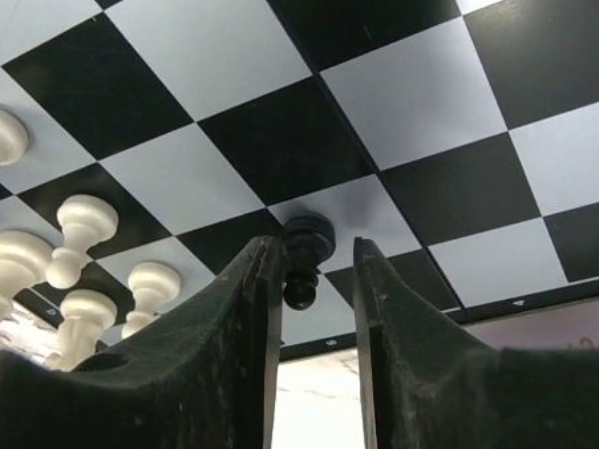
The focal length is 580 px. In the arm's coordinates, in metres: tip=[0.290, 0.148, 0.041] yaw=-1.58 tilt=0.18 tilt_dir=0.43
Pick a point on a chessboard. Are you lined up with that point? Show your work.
Chessboard: at (389, 41)
Spot straight below the gripper: (318, 227)
Gap right in the picture ~ 0.016 m
Gap up in the picture ~ 0.055 m
Picture right, in the arm's axes = (cos(yaw), sin(yaw)) = (cos(-1.58), sin(-1.58)) = (-0.009, -1.000)
Picture up, in the arm's axes = (-sin(yaw), cos(yaw)) = (1.000, -0.009)
Move = gap right * picture right + gap up * picture up = 0.016 * (-0.009, -1.000) + 0.055 * (1.000, -0.009) = (0.055, -0.016) m
Target = tip + move = (0.290, 0.148) + (0.055, -0.016) = (0.345, 0.132) m
Length of the move = sqrt(0.055**2 + (-0.016)**2) = 0.057 m
Lined up (within 0.02 m)? 0.057 >= 0.02, so no
